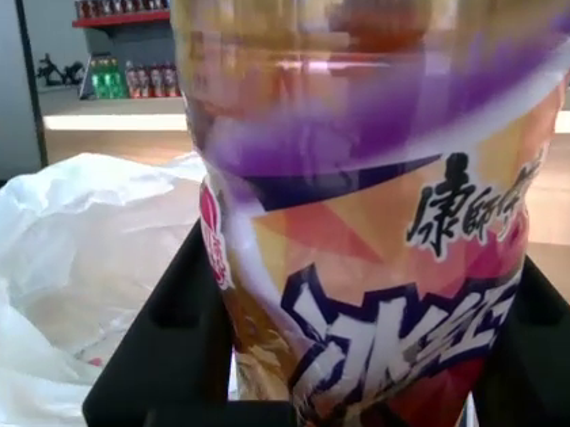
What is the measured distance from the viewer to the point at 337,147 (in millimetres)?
59

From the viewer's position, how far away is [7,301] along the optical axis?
40.2 cm

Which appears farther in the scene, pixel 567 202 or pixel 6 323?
pixel 567 202

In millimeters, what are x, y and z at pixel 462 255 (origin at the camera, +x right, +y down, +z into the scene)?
(27, 7, 67)

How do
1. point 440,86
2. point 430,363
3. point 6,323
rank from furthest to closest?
1. point 6,323
2. point 430,363
3. point 440,86

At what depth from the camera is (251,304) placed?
0.254 feet

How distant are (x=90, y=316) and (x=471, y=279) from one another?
466mm

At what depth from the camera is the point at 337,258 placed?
0.066 m

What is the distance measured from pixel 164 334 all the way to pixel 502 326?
0.062m

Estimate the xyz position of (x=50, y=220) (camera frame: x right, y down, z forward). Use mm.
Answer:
(-230, 7, 448)

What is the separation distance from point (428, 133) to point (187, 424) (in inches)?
2.01

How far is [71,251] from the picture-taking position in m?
0.475

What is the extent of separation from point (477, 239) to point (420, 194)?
14 millimetres

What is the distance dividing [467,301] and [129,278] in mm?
488

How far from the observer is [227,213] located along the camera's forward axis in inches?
2.84

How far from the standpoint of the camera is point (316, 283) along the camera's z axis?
69 millimetres

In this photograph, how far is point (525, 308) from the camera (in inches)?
3.35

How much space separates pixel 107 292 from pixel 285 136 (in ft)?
1.584

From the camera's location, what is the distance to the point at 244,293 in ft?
0.255

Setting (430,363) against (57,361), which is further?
(57,361)

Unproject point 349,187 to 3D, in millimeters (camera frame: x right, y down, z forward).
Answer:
(9, -4, 61)

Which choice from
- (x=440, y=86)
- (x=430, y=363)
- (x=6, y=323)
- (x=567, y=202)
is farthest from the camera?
(x=567, y=202)
